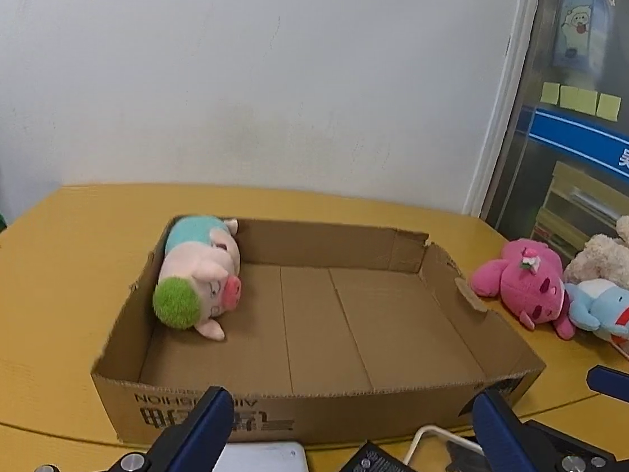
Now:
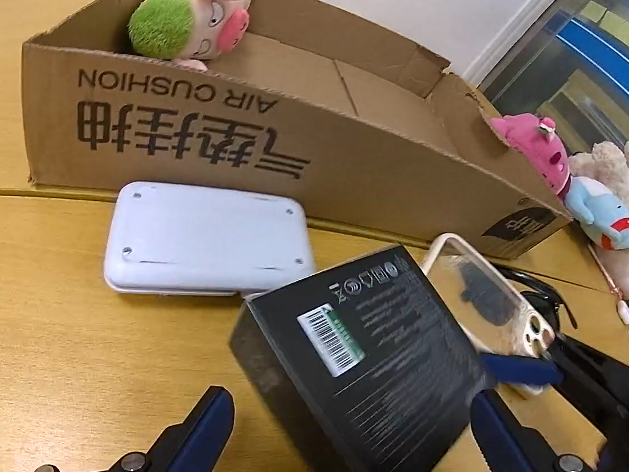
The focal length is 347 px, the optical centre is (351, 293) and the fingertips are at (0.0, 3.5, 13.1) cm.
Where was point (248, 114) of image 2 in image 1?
[244, 407]
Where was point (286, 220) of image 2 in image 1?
[290, 459]
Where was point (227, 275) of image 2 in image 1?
out of view
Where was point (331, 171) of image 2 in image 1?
[311, 423]
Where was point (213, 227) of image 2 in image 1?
out of view
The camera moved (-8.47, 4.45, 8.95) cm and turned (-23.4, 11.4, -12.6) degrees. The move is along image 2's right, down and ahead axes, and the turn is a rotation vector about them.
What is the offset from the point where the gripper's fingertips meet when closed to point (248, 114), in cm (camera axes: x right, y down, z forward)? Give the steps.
In image 1: (244, 407)
Lens distortion: too large to triangulate
Depth ≈ 13.4 cm
Right of the camera ≈ -4.5 cm
Down from the camera ≈ -7.9 cm
Offset = (right, down, depth) - fingertips = (-4.5, -7.9, 13.4) - (0.0, 3.5, 13.1) = (-4.5, -11.4, 0.3) cm
Between the fingers? no
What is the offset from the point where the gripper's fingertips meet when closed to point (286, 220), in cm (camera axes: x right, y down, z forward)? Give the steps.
In image 1: (290, 459)
Lens distortion: too large to triangulate
Depth ≈ 17.7 cm
Right of the camera = (x - centre x) × depth / focal length = (286 - 351) × 17.7 / 347 = -3.3 cm
Down from the camera = (y - centre y) × depth / focal length = (220 - 293) × 17.7 / 347 = -3.7 cm
Offset = (right, down, depth) - fingertips = (-3.3, -3.7, 17.7) - (0.0, 3.5, 13.1) = (-3.3, -7.2, 4.6) cm
Between the fingers? no
